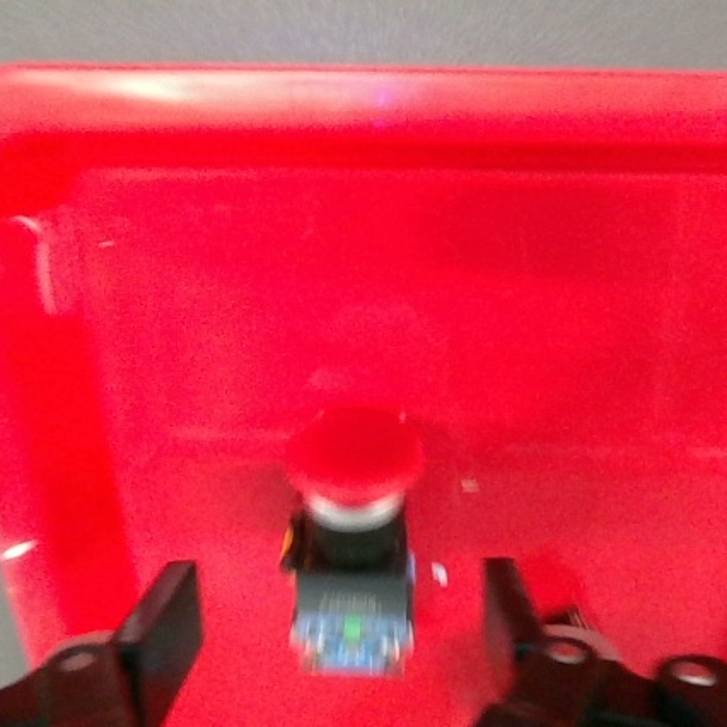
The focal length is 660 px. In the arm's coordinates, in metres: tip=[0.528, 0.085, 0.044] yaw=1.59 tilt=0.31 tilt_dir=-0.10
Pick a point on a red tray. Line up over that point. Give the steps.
Red tray: pixel (635, 290)
Going straight down, the gripper lands at: (350, 556)
Gap right in the picture ≈ 0.079 m
Gap up in the picture ≈ 0.068 m
Picture right, in the arm's axes = (cos(yaw), sin(yaw)) = (cos(1.59), sin(1.59)) = (-0.019, 1.000)
Picture up, in the arm's axes = (-sin(yaw), cos(yaw)) = (-1.000, -0.019)
Move = gap right · picture right + gap up · picture up = 0.079 · (-0.019, 1.000) + 0.068 · (-1.000, -0.019) = (-0.070, 0.078) m
New position = tip + move = (0.528, 0.085) + (-0.070, 0.078) = (0.458, 0.163) m
Length of the move = √((-0.070)² + 0.078²) = 0.105 m
Lined up already (within 0.02 m)? 0.105 ≥ 0.02, so no
